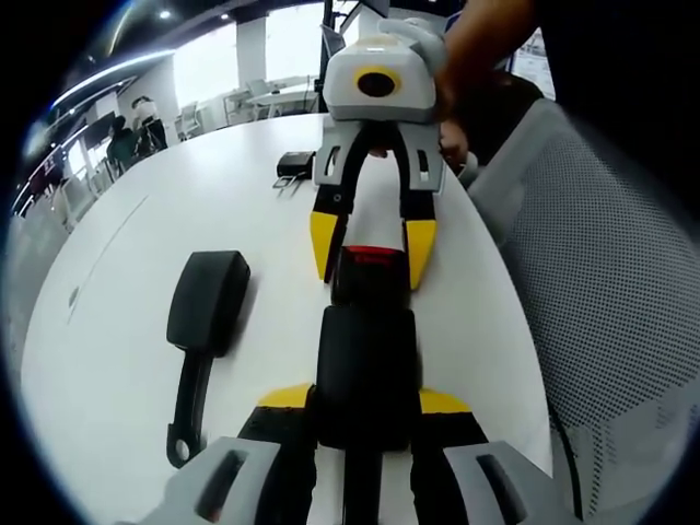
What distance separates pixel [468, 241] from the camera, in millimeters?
207mm
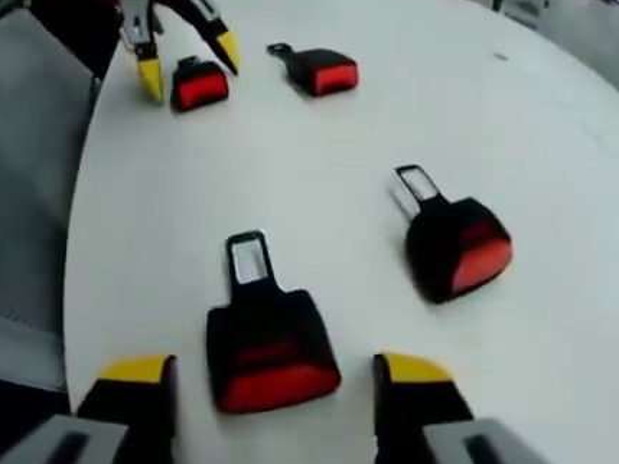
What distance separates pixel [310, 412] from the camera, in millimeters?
116mm
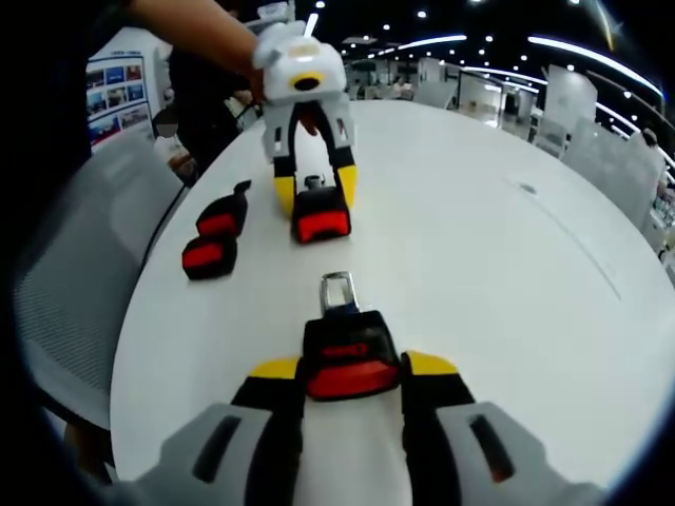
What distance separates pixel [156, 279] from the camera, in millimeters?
185mm
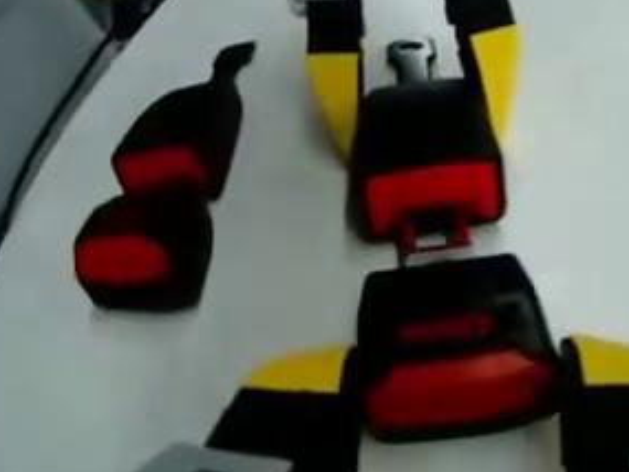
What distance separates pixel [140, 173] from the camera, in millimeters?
191mm
